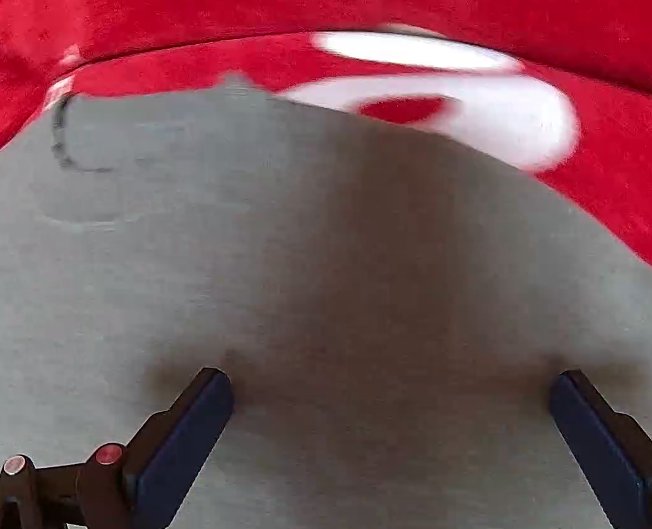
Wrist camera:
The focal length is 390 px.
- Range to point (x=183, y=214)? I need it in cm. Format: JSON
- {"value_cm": 12.9}
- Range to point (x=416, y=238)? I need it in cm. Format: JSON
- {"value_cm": 11.7}
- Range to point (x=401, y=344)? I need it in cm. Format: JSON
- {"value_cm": 10.7}
